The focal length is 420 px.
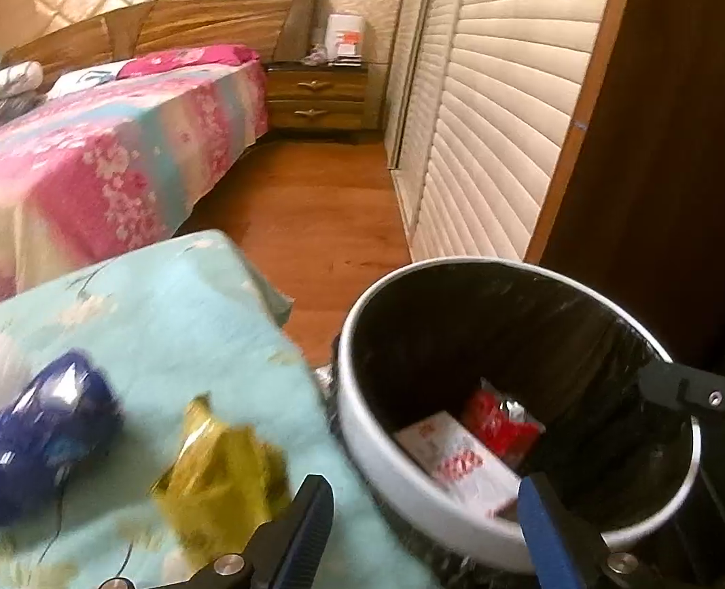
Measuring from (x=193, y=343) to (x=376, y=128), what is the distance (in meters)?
1.97

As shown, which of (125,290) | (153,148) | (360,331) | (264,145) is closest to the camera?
(360,331)

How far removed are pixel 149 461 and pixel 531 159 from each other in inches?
19.11

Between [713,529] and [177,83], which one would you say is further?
[177,83]

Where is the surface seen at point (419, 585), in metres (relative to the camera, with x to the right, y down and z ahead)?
(0.018, 0.106, 0.130)

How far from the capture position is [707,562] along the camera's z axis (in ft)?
1.14

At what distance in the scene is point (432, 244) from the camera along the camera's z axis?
0.95m

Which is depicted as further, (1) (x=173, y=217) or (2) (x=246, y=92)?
(2) (x=246, y=92)

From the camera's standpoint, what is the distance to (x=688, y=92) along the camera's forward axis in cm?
24.9

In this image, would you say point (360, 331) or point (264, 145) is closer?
point (360, 331)

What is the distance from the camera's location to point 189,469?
116 mm

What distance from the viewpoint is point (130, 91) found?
104.1cm

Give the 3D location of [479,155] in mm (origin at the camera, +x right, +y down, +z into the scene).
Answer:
(182, -235, 661)

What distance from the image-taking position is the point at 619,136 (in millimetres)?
290

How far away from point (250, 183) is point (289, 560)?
1586mm

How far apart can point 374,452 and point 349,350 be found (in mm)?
47

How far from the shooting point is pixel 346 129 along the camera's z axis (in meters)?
1.88

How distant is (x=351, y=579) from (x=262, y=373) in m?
0.11

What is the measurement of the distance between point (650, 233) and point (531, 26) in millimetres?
330

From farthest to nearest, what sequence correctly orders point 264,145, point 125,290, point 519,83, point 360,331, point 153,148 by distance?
point 264,145 > point 153,148 > point 519,83 > point 125,290 > point 360,331

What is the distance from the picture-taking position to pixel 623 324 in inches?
8.60

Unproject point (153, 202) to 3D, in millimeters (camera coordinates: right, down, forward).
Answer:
(-460, -219, 852)

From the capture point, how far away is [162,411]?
0.636 feet
